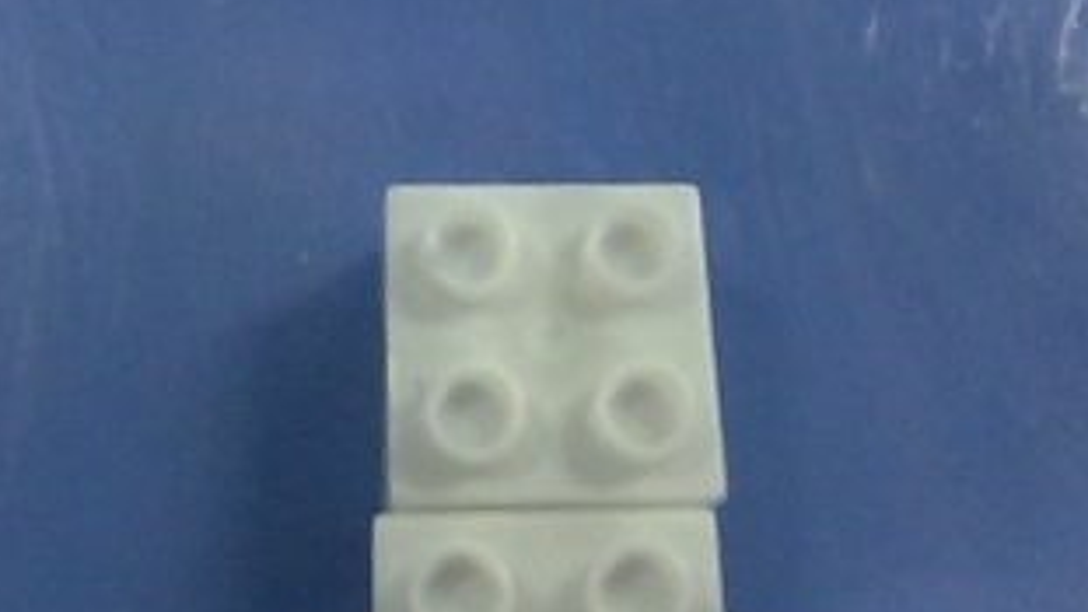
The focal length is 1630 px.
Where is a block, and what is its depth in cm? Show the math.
Location: (547, 306)
Opposite edges: (386, 347), (711, 347)
Apparent span = 711 - 386 = 325 px
True span: about 3.1 cm
Distance = focal length * true span / apparent span = 1630 * 3.1 / 325 = 15.5 cm
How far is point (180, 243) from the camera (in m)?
0.180
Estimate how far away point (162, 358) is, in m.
0.175
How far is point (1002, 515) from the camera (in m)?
0.173
